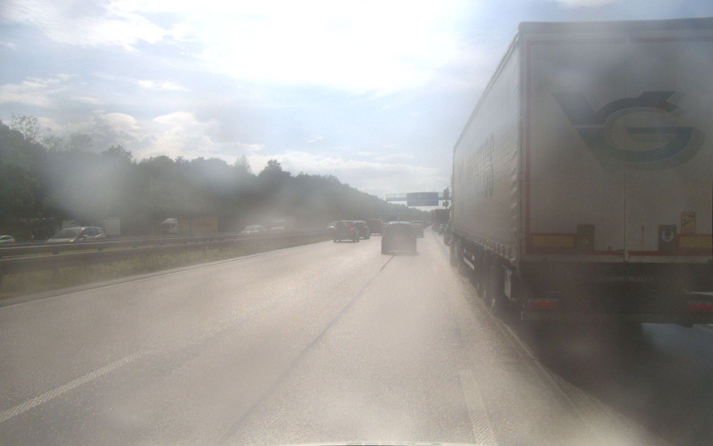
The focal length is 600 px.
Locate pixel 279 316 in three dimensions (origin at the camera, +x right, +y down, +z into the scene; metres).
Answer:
(-1.34, 1.50, 9.66)

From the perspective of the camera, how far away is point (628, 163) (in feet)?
21.9

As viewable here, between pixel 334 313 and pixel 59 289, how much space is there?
23.1 feet

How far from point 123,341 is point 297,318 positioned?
271 cm

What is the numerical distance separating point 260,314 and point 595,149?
5.70 metres

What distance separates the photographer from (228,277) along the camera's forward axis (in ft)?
52.8

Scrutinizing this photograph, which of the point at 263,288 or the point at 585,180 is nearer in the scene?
the point at 585,180

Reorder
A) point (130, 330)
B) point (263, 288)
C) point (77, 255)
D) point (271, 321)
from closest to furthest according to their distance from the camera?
1. point (130, 330)
2. point (271, 321)
3. point (263, 288)
4. point (77, 255)

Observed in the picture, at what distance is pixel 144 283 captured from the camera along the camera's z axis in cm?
1486

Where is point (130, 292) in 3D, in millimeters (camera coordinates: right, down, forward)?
(-4903, 1476, 12675)

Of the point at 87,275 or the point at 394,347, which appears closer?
the point at 394,347

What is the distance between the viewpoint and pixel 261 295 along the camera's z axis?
41.5 feet

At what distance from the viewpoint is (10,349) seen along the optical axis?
23.4 ft

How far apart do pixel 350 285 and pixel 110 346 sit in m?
7.66

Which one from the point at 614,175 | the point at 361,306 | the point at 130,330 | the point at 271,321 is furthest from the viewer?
the point at 361,306

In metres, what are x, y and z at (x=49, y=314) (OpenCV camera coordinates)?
(-4.97, 1.45, 9.53)

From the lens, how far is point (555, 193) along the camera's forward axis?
725 cm

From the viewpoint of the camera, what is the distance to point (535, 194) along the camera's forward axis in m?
7.08

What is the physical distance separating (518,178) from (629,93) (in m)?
1.58

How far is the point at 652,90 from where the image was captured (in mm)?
7081

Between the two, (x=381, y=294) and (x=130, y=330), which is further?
(x=381, y=294)

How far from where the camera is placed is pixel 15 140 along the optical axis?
56.4 meters

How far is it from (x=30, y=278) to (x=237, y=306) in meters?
5.71
